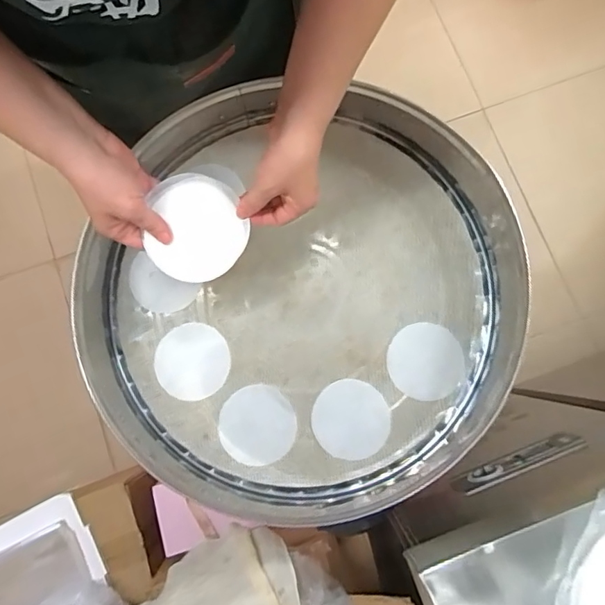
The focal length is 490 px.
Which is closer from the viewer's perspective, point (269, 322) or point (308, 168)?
point (308, 168)

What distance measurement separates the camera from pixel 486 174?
575mm

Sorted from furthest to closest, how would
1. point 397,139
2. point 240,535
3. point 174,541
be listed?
point 174,541 → point 240,535 → point 397,139

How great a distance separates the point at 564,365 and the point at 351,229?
0.85 meters

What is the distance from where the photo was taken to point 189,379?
635mm

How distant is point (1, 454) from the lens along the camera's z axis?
3.924ft

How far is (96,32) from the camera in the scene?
15.40 inches

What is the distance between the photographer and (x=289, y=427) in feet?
2.06

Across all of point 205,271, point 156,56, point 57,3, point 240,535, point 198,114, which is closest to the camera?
point 57,3

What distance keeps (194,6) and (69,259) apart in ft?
3.36

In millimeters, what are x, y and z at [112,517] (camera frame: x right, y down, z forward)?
(-357, 399, 950)

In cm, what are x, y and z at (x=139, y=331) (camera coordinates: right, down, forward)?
(-22.0, 3.7, 65.7)

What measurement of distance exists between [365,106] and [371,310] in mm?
282

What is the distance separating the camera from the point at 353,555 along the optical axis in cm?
84.6

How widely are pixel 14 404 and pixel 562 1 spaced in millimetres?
2005

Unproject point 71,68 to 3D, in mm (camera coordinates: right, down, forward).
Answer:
(-209, -212, 420)

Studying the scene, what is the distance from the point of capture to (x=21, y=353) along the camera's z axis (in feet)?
4.25

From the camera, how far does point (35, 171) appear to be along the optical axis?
1.27 m

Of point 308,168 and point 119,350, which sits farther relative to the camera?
point 119,350

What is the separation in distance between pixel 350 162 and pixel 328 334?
0.768ft

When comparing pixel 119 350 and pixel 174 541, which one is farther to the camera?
pixel 174 541

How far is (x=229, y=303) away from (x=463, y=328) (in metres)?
0.31

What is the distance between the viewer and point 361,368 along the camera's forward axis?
637 mm
